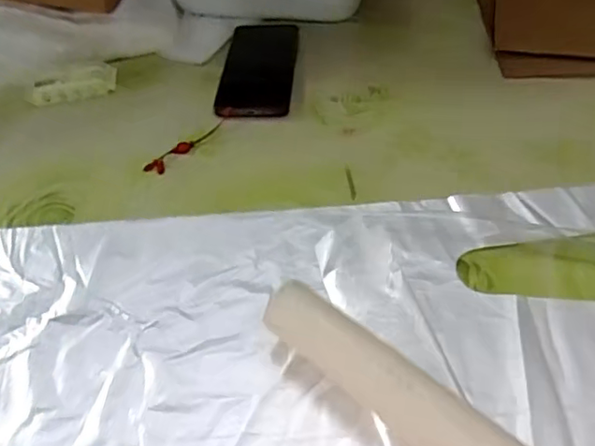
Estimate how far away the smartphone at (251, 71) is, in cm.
64.5
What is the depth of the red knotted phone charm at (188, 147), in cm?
57.5
